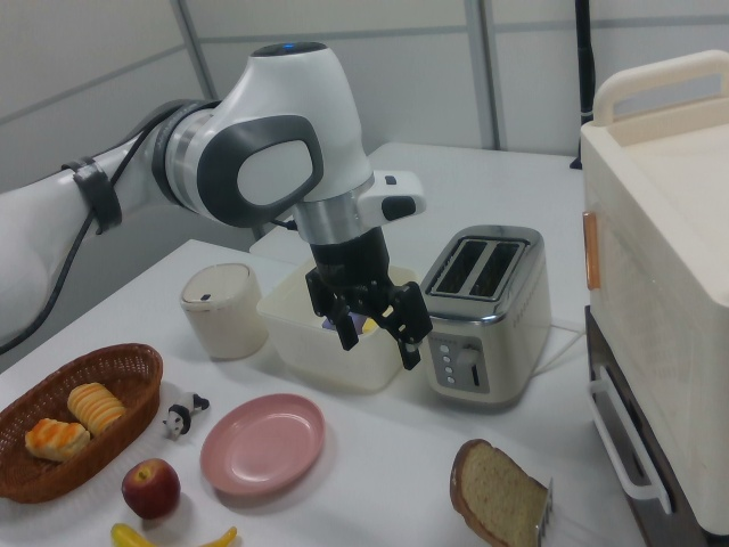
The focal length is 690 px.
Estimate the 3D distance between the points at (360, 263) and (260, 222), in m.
0.124
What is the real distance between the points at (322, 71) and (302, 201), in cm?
11.9
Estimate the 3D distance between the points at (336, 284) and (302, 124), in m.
0.176
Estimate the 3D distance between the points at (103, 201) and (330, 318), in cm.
28.1
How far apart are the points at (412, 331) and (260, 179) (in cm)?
23.1
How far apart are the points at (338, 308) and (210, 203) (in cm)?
23.0
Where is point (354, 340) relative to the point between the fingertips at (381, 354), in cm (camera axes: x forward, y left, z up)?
2.8, 3.0, 1.4
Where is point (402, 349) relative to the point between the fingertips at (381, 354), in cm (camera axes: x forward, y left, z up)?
-5.1, -2.1, 1.2
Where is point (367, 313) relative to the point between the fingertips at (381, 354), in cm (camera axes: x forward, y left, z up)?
-4.6, 1.6, 4.9
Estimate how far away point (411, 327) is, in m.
0.692
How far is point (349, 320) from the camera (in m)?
0.790
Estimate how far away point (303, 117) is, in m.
0.584
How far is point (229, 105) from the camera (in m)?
0.573
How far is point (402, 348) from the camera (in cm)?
72.3
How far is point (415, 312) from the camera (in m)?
0.690
